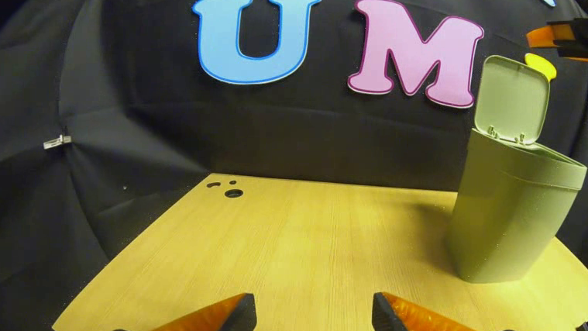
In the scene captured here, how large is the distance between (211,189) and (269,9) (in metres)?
0.600

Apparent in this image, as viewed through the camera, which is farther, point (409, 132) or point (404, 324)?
point (409, 132)

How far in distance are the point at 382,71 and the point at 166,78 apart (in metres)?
0.595

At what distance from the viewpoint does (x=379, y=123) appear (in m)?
0.629

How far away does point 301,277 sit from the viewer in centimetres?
39.3

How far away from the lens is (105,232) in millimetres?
636

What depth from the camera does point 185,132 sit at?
719mm

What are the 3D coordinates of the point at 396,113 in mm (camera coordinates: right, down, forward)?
(267, -162, 606)

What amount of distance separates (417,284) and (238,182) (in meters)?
0.607

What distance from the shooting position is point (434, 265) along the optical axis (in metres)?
0.404

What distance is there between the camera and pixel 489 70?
34.7 cm

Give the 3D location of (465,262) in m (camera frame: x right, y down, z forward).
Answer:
(0.324, 0.201, 0.354)

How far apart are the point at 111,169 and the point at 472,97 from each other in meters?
1.104

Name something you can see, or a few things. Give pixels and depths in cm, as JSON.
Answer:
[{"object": "desktop", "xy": [309, 251], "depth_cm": 46.6}, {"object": "garbage bin", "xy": [514, 212], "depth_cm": 26.4}]

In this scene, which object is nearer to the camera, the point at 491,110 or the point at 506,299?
the point at 506,299

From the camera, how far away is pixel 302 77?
59.5 centimetres

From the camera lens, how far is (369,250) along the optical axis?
463 mm

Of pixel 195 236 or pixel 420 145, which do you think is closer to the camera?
pixel 195 236
